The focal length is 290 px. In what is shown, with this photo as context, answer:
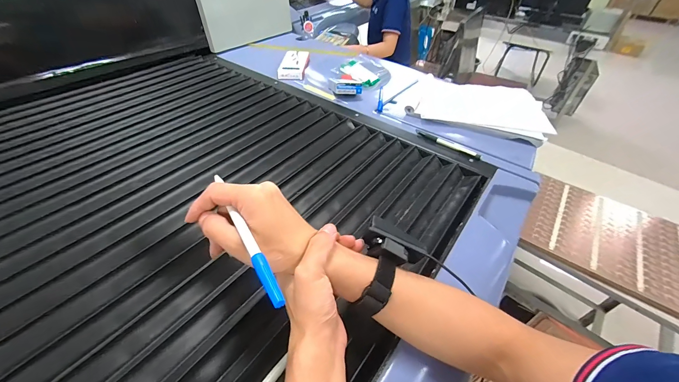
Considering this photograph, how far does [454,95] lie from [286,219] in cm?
71.9

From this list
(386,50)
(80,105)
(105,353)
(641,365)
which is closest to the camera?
(641,365)

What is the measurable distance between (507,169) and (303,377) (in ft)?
1.670

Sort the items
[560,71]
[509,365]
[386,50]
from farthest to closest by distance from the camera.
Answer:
[560,71], [386,50], [509,365]

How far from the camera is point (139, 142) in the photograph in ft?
1.987

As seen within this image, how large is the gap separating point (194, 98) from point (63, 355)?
613 mm

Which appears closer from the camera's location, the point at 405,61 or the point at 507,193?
the point at 507,193

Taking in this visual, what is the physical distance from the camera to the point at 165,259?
39.2 cm

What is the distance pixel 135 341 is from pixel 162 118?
0.523 m

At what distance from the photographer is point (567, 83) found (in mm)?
2071

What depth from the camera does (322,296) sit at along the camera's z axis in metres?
0.255

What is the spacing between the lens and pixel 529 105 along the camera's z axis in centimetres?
71.1

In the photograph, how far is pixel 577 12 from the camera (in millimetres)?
1851

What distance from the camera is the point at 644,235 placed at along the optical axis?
0.708 metres

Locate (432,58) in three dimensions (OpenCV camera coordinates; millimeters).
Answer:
(813, -1161, 2489)

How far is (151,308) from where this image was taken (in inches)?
13.97

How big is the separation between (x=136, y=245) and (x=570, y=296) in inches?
62.11

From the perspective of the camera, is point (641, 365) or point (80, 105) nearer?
point (641, 365)

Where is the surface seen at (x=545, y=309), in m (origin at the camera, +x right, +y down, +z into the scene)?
(0.567, 0.325, 0.784)

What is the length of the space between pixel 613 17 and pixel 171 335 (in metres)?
2.607

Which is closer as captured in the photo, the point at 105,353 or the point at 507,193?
the point at 105,353

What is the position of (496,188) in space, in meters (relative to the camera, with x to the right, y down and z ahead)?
(0.288, -0.004, 0.523)

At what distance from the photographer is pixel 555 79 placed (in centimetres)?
210.5
